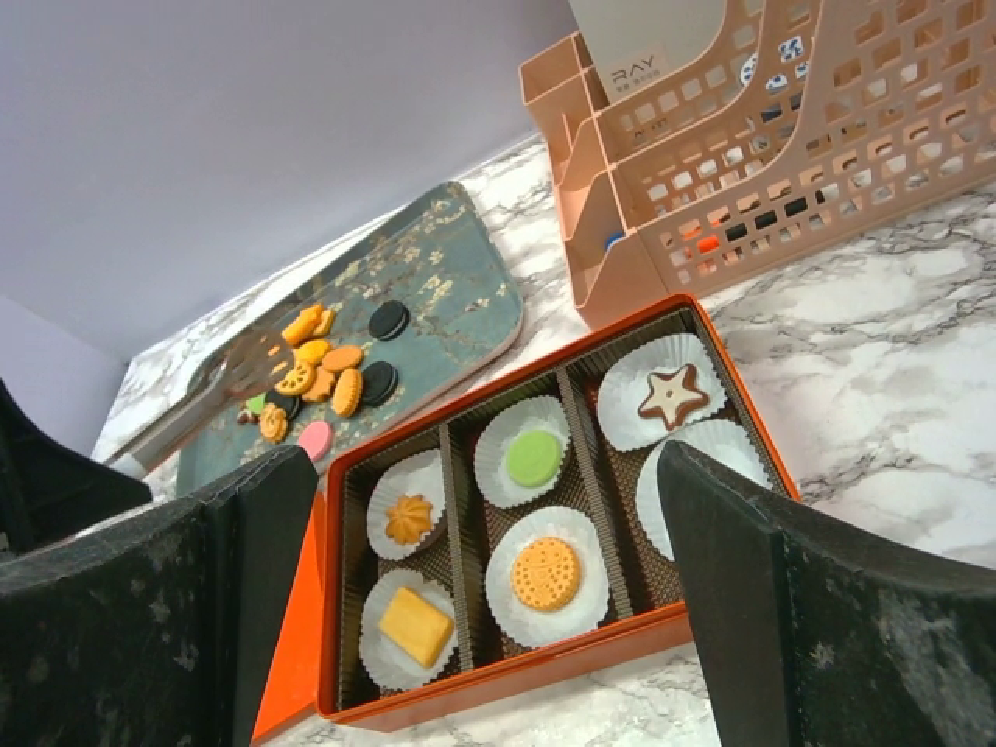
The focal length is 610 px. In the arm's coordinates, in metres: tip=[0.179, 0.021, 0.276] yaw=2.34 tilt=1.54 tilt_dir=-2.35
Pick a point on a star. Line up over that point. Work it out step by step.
Star: pixel (673, 394)
Where the gripper would land: (739, 674)
Error right in the image ≈ 0.001 m
Error up in the image ≈ 0.178 m
Image right, in the arm's axes = (cos(yaw), sin(yaw)) = (cos(2.34), sin(2.34)) = (-0.696, 0.718)
Image up, in the arm's axes = (-sin(yaw), cos(yaw)) = (-0.718, -0.696)
Move = error right × image right + error up × image up = 0.001 × (-0.696, 0.718) + 0.178 × (-0.718, -0.696) = (-0.129, -0.123) m
Goal = tip + move = (0.179, 0.021) + (-0.129, -0.123) = (0.050, -0.102) m
Distance to move = √((-0.129)² + (-0.123)²) = 0.178 m
Lined up already (within 0.02 m)? 0.178 ≥ 0.02, so no
